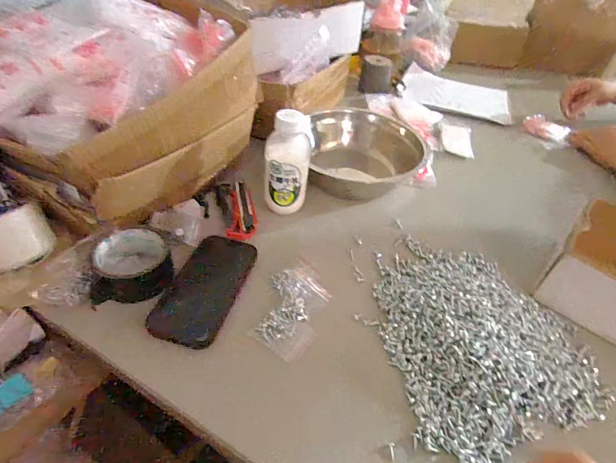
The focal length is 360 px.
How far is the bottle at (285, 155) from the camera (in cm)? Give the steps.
Edge pixels: (292, 109), (279, 215)
Actual size ≈ 15.7 cm
Size in pixels = √((292 − 279)² + (215 − 109)²) = 107 px
Distance from the camera = focal length × actual size / size in pixels = 360 × 15.7 / 107 = 52.8 cm
